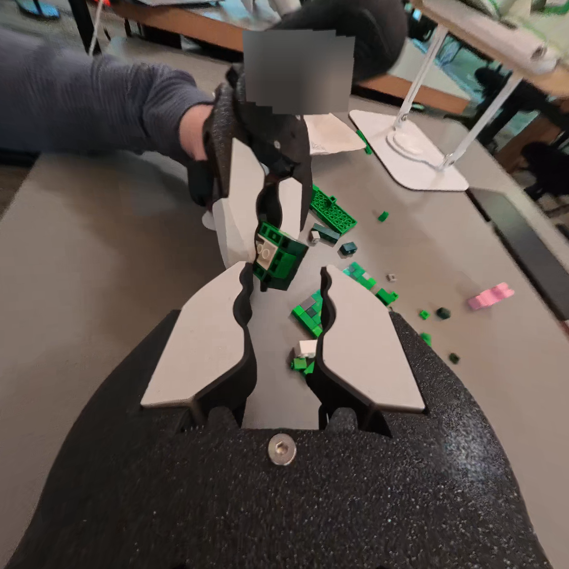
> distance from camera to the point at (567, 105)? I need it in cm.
133.9 centimetres
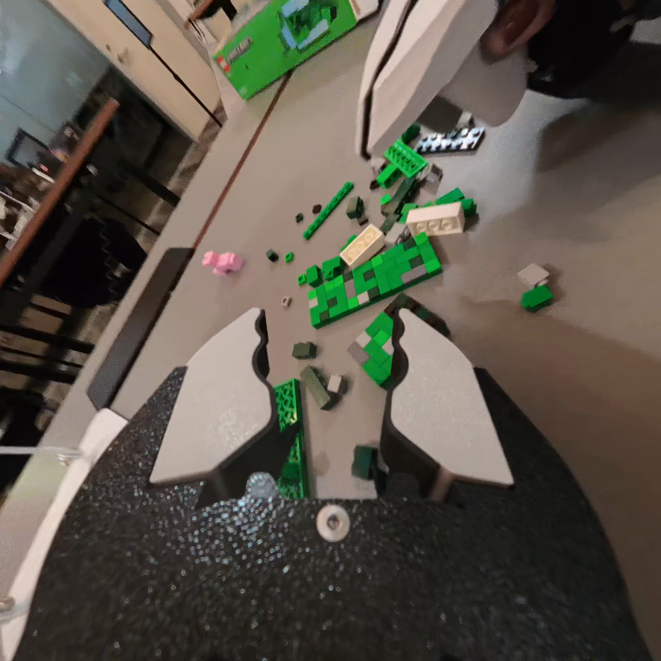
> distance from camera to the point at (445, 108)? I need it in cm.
14.6 centimetres
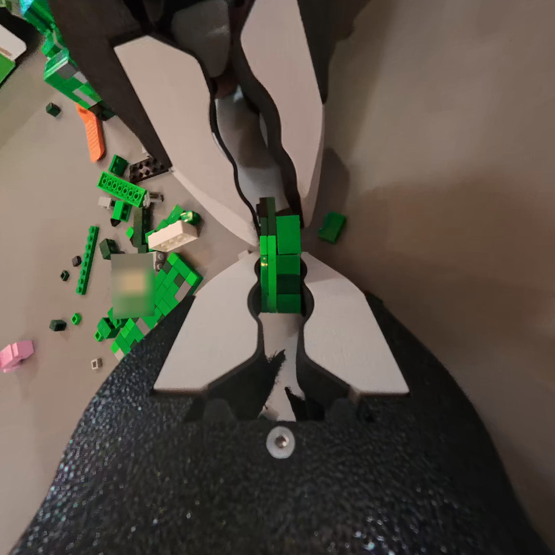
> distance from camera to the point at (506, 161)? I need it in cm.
11.5 centimetres
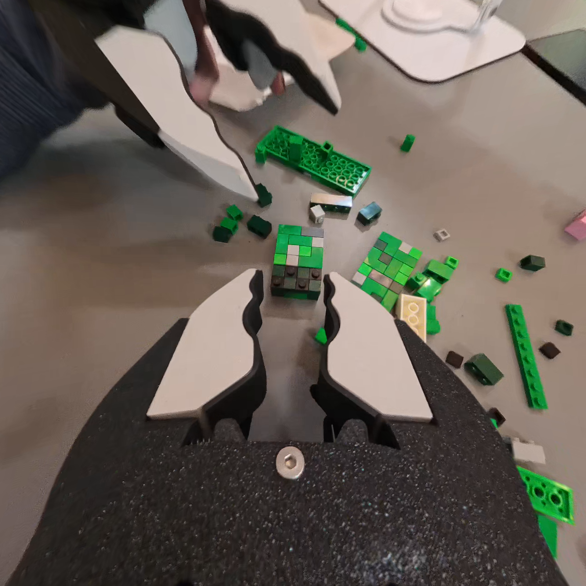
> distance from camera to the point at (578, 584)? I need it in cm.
11.9 centimetres
